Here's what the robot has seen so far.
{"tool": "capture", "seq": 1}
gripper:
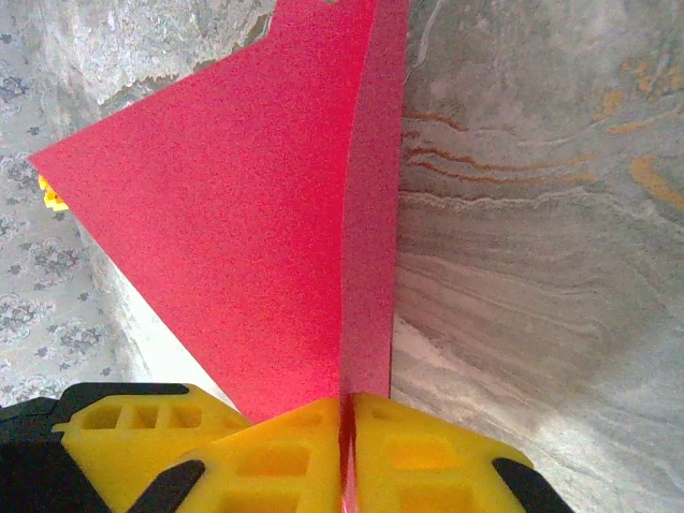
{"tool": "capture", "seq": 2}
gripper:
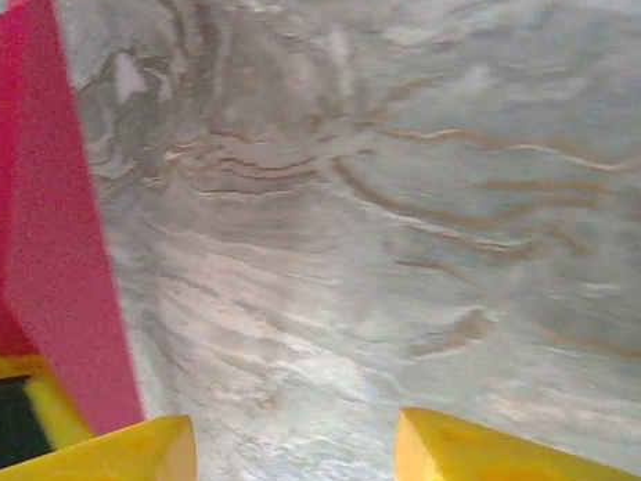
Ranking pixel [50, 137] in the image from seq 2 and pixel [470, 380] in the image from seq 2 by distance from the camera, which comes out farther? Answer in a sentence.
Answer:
Out of pixel [50, 137] in the image from seq 2 and pixel [470, 380] in the image from seq 2, the one further from the camera is pixel [50, 137] in the image from seq 2.
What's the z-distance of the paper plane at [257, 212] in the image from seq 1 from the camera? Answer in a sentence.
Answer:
The estimated depth of the paper plane at [257, 212] in the image from seq 1 from the camera is 119 mm.
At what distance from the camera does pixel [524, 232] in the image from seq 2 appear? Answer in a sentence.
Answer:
The estimated depth of pixel [524, 232] in the image from seq 2 from the camera is 107 mm.
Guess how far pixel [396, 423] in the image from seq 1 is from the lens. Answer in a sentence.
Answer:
Relative to the camera, pixel [396, 423] in the image from seq 1 sits at a depth of 76 mm.
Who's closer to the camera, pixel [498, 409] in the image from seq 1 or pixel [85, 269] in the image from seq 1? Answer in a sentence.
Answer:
Of pixel [85, 269] in the image from seq 1 and pixel [498, 409] in the image from seq 1, the one nearer the lens is pixel [498, 409] in the image from seq 1.
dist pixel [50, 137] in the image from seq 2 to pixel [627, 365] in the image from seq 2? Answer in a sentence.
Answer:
Taking depth into account, pixel [50, 137] in the image from seq 2 and pixel [627, 365] in the image from seq 2 are 156 mm apart.
